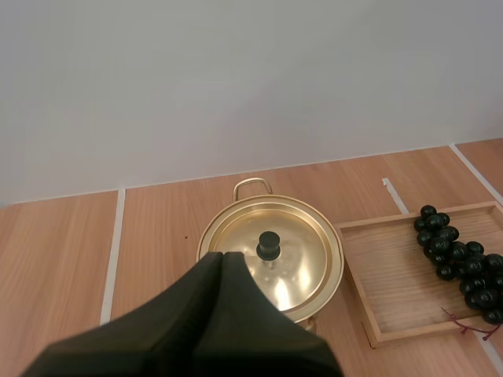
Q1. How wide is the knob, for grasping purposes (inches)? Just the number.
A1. 1.0

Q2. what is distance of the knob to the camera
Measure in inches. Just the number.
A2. 13.1

